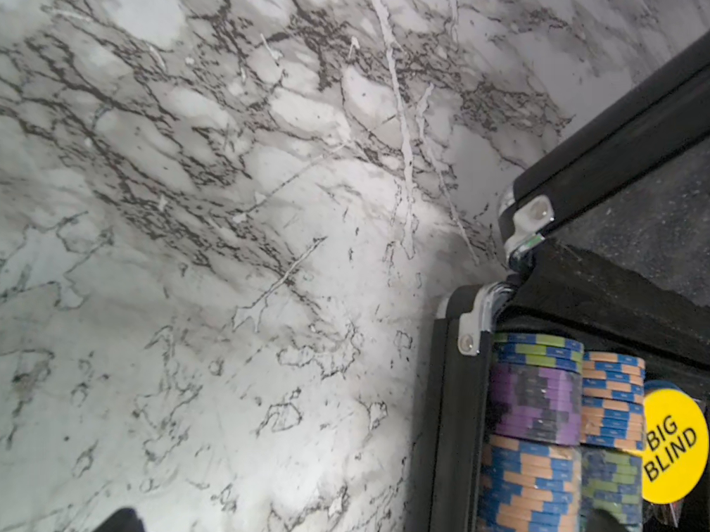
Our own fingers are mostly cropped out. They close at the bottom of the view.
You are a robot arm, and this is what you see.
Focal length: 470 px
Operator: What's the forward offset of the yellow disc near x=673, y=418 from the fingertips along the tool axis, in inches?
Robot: Roughly 3.8 inches ahead of the tips.
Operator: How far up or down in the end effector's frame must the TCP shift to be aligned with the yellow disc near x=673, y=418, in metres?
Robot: It's 0.069 metres down.
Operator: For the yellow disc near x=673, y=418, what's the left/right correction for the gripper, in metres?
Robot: Roughly 0.148 metres right.
